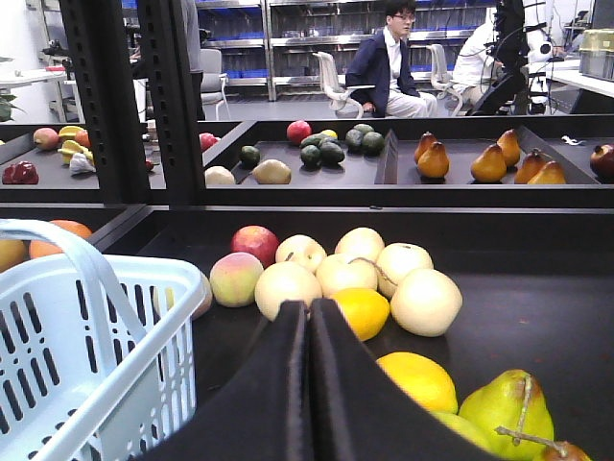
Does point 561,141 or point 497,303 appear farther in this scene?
point 561,141

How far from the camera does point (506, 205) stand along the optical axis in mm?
879

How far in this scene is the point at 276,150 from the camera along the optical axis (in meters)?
1.49

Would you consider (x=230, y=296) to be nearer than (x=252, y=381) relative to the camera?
No

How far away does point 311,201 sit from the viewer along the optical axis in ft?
3.03

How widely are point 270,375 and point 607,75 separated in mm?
2662

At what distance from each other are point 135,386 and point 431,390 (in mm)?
252

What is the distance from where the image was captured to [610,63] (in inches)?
87.10

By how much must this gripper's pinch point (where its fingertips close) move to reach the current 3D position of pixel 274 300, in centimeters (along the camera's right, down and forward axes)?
(-3.8, 7.3, 46.6)

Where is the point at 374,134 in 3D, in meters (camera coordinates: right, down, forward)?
(0.204, -0.241, 1.401)

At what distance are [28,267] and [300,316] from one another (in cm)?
45.7

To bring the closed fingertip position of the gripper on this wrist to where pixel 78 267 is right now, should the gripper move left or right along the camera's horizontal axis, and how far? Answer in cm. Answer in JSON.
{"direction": "left", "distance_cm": 13.6}

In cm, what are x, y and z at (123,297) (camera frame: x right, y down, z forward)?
(-12.4, 5.5, 32.6)

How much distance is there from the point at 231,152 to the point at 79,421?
1088 mm

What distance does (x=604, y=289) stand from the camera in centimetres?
67.4

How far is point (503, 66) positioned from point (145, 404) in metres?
2.44

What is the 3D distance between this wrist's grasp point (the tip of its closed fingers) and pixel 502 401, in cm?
33.7

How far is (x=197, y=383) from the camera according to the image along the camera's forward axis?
0.53m

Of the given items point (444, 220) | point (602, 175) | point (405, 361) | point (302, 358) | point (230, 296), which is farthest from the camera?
point (602, 175)

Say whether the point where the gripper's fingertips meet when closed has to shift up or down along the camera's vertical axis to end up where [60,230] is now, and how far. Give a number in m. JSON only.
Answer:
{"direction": "up", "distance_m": 0.022}

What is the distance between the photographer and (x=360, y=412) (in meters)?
0.07

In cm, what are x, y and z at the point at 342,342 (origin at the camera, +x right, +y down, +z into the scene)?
(0.7, 2.5, 9.4)

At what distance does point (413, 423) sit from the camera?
6.8 centimetres

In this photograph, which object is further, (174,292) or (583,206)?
(583,206)

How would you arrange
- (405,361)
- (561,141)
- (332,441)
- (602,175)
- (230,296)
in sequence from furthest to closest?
(561,141)
(602,175)
(230,296)
(405,361)
(332,441)

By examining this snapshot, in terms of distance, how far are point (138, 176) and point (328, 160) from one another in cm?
54.9

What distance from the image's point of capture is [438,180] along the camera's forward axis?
3.810 ft
